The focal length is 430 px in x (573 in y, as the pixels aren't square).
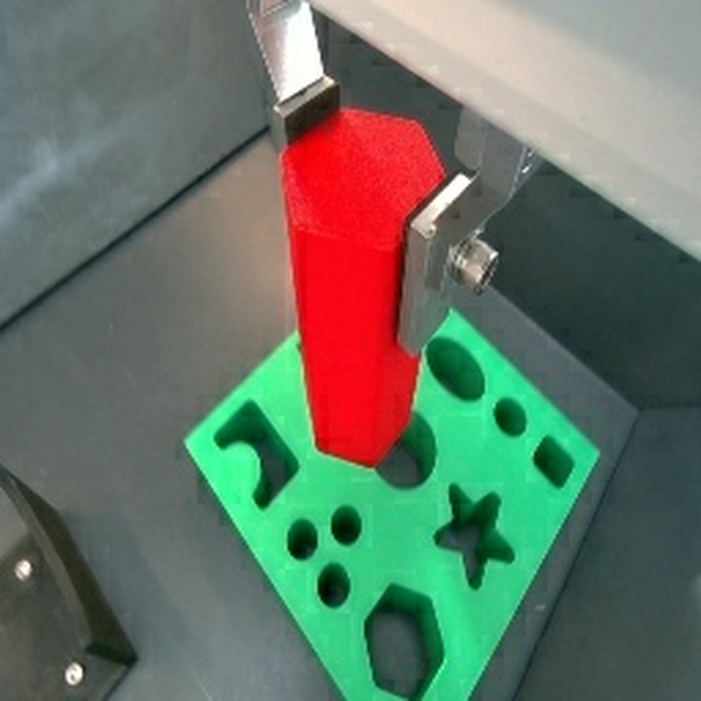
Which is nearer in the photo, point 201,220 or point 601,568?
point 601,568

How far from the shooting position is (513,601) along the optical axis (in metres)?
0.28

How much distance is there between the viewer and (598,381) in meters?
0.42

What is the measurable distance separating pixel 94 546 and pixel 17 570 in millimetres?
51

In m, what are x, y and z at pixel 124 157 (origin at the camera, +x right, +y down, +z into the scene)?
(-0.243, -0.162, 0.473)

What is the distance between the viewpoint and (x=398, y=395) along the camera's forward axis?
16.0 centimetres

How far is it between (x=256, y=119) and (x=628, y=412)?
496mm

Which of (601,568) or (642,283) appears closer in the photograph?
(601,568)

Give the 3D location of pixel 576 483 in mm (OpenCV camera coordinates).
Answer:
(177, 76, 321)

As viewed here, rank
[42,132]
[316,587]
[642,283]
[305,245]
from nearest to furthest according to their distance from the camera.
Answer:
1. [305,245]
2. [316,587]
3. [642,283]
4. [42,132]

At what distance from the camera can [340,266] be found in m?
0.12

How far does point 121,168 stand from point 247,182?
0.456 feet

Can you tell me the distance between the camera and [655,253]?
342 mm

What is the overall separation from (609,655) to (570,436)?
0.12 meters

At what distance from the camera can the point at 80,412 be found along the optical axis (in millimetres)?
387

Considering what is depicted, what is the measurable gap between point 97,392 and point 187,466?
0.356ft

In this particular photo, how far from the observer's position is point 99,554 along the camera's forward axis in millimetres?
336

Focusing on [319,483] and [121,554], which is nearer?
[319,483]

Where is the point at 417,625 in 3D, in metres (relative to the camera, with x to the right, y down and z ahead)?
(0.056, 0.155, 0.319)

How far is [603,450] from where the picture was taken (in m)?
0.39

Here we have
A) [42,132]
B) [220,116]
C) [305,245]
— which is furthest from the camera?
[220,116]

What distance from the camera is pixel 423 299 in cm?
11.6

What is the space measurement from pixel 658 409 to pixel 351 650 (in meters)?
0.33
